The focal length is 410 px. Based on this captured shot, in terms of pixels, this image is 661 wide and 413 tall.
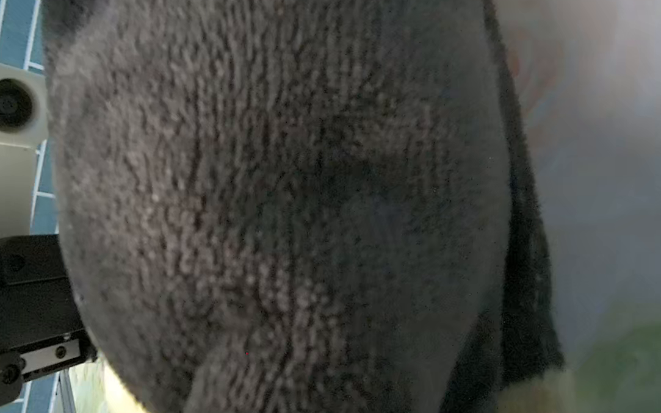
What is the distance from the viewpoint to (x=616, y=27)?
0.367 ft

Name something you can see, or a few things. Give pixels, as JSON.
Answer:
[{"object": "plush", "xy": [276, 161]}]

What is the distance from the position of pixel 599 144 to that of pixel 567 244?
0.025m

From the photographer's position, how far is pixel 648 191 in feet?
0.332

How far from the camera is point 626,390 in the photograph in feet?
0.322

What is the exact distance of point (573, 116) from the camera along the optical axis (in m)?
0.116

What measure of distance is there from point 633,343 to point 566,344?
0.014 m

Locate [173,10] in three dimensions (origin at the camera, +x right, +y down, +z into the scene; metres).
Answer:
(-0.024, -0.027, 0.061)

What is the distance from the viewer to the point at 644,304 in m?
0.098

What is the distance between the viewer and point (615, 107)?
109mm

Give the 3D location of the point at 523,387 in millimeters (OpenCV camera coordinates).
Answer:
(48, 43, 106)

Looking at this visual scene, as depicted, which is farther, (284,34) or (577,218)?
(577,218)

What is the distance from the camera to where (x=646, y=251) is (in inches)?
3.92

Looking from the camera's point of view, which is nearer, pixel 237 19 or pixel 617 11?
pixel 237 19

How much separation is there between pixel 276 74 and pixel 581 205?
9.0 cm

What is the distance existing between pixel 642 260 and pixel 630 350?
2.0 centimetres

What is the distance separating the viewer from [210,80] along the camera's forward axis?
60 mm

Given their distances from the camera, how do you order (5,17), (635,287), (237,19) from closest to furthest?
(237,19) → (635,287) → (5,17)
